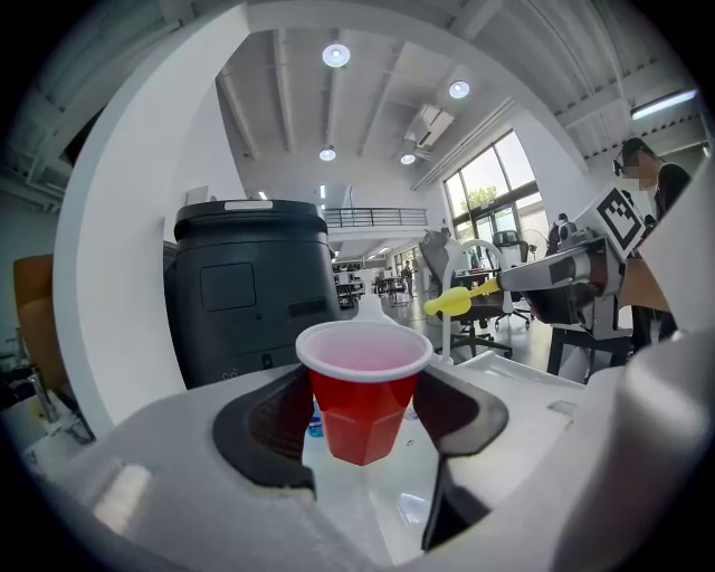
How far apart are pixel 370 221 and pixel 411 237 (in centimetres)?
163.5

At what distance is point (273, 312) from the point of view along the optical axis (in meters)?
0.44

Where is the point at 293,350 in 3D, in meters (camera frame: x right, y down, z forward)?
(-0.197, 0.207, 0.455)

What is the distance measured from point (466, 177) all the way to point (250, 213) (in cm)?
623.9

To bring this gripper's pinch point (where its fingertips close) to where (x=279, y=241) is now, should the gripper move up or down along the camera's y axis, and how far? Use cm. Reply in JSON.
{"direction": "up", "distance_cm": 16.7}

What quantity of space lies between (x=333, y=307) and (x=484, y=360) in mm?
497

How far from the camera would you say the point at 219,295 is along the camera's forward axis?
1.235ft

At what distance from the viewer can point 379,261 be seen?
6197 millimetres

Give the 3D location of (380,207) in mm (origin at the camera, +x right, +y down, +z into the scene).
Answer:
(735, -2684, 5907)

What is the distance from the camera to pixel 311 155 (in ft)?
15.69

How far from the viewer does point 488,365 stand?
0.39m

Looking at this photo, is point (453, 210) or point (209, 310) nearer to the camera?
point (209, 310)

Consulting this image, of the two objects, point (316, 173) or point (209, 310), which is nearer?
point (209, 310)

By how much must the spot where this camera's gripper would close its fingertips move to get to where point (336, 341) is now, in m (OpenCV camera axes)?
(-0.025, -0.009, 0.006)

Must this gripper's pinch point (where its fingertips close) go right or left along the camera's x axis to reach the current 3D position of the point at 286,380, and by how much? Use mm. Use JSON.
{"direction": "left", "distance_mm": 45}

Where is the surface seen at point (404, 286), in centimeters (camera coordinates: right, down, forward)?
(126.5, 18.9, 468.9)

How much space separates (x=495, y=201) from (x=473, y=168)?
1.34 meters

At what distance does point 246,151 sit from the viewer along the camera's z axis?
4.00 metres

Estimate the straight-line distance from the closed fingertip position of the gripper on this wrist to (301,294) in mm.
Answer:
421

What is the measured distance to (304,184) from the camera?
5203 millimetres

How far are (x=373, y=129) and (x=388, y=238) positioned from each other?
365.0 centimetres

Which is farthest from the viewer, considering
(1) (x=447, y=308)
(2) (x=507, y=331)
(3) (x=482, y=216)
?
(3) (x=482, y=216)

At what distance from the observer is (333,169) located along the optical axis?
203.16 inches

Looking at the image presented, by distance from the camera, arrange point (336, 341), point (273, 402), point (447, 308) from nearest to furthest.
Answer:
point (273, 402)
point (336, 341)
point (447, 308)

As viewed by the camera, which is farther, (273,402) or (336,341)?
(336,341)

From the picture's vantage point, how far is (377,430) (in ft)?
0.29

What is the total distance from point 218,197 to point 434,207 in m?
6.39
